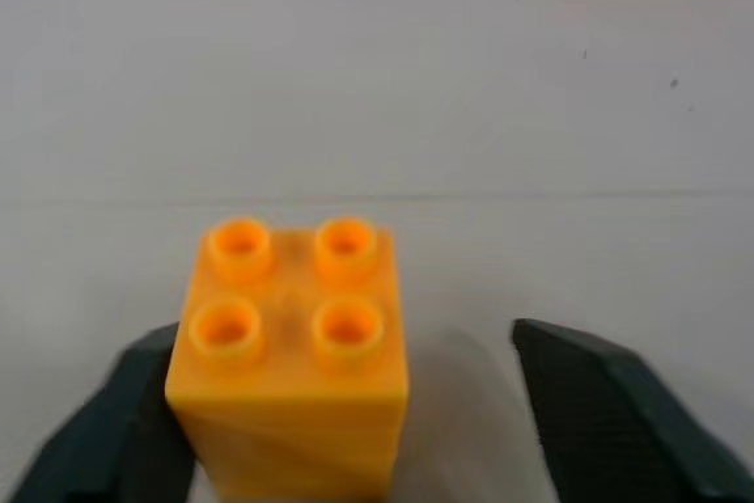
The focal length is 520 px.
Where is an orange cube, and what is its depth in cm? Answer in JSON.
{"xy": [287, 379], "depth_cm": 6.7}
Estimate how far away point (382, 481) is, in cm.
8.4
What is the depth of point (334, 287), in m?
0.084
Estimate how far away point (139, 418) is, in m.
0.064
